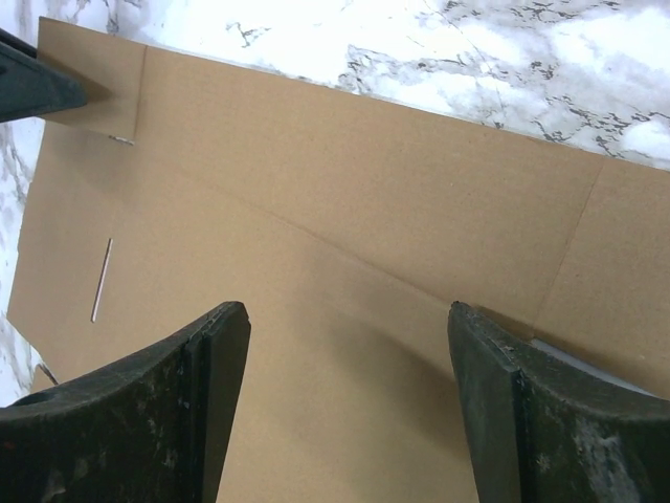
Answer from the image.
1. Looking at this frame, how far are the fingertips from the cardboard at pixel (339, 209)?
Around 5.2 cm
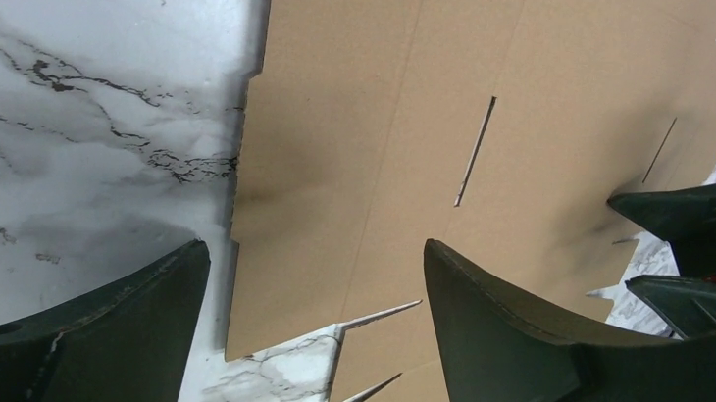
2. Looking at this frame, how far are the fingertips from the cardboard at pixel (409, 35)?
Around 8.9 cm
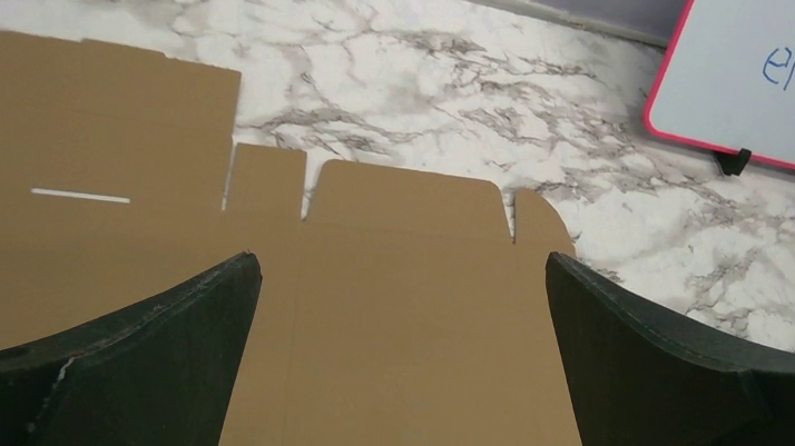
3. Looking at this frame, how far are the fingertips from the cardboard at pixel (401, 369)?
Around 22.0 cm
